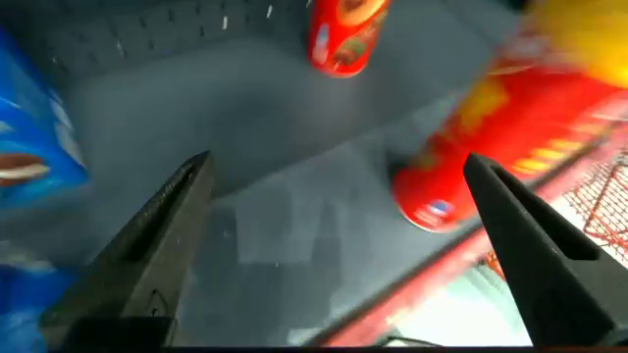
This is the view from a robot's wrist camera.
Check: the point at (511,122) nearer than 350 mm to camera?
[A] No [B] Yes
[B] Yes
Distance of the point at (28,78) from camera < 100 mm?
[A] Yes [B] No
[B] No
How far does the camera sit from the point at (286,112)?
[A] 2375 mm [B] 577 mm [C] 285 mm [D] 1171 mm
[C] 285 mm
